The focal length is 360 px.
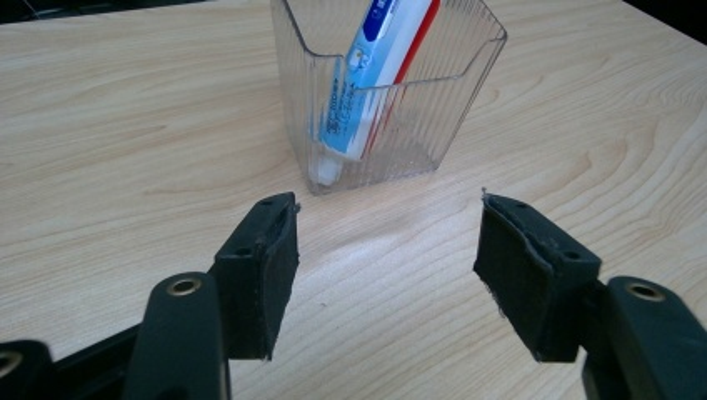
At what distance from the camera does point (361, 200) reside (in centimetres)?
24.5

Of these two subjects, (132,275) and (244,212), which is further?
(244,212)

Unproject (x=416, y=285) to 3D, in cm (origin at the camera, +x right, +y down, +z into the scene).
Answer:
(3.7, 5.0, 21.3)

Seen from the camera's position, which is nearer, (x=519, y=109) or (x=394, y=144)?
(x=394, y=144)

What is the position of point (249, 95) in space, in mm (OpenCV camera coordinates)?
(-86, -86, 296)

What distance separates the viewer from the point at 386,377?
0.181 metres

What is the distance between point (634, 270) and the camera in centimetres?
23.7

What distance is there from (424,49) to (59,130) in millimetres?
263

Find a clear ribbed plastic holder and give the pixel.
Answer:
(387, 95)

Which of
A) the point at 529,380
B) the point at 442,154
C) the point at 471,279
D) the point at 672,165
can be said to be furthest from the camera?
the point at 672,165

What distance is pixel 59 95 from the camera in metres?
0.270

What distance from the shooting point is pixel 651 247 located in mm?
250

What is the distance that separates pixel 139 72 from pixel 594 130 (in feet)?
1.298

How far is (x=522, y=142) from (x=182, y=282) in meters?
0.297

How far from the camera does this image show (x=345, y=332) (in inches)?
7.57

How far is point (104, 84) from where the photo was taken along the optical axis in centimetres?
28.4

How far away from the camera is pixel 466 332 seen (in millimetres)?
200

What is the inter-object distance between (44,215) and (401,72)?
22.6 centimetres
